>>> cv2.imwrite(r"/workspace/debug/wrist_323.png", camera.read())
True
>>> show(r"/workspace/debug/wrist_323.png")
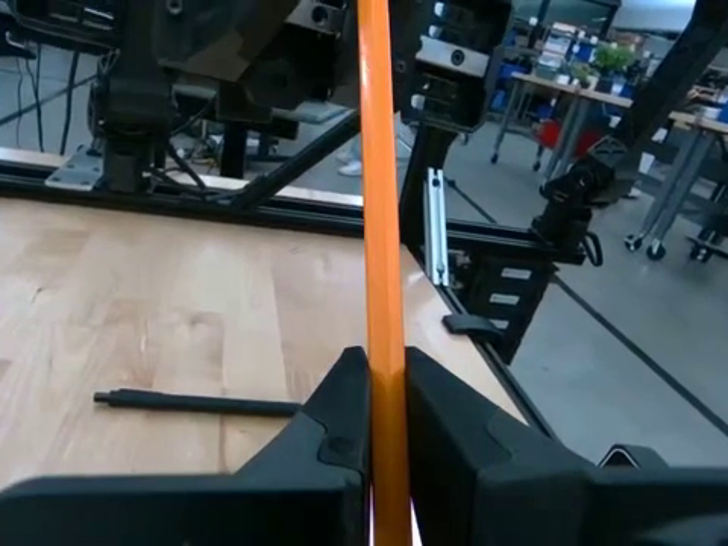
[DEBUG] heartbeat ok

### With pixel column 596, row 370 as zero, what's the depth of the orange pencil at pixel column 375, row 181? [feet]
-6.6 ft

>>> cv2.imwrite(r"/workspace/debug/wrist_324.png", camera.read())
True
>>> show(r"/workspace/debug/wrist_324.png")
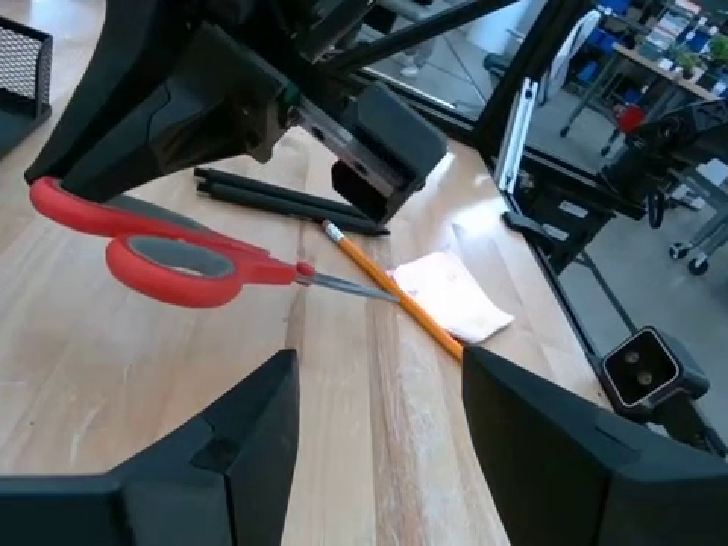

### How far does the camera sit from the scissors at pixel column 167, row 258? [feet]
0.4 ft

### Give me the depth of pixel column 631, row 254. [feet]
10.9 ft

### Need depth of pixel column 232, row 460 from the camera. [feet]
0.2 ft

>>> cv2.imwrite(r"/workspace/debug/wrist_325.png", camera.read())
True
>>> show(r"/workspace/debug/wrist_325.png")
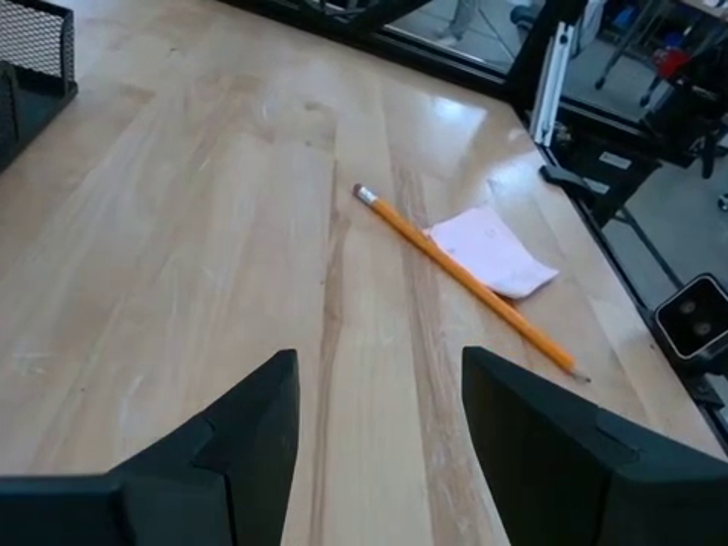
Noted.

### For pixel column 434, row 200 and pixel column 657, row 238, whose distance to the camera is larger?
pixel column 657, row 238

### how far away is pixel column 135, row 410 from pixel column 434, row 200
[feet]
0.9 ft

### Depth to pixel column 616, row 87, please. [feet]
15.6 ft

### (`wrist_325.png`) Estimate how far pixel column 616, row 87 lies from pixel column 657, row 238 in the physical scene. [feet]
8.8 ft

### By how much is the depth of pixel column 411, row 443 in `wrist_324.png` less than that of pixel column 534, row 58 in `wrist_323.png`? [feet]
14.2 ft

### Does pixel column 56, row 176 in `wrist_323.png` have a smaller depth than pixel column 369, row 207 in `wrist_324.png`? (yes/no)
no

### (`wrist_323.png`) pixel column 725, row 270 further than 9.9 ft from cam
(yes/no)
yes

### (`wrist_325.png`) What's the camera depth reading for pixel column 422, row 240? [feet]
1.0 ft

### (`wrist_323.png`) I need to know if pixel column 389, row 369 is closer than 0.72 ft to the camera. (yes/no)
yes

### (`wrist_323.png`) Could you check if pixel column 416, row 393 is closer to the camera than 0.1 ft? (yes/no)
no

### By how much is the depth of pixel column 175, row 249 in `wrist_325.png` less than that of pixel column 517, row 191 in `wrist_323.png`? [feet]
12.4 ft

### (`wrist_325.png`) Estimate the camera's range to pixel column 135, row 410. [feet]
0.6 ft

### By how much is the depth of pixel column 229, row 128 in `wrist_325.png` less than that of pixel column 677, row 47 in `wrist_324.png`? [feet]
12.0 ft

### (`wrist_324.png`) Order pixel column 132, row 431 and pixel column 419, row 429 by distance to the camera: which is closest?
pixel column 132, row 431

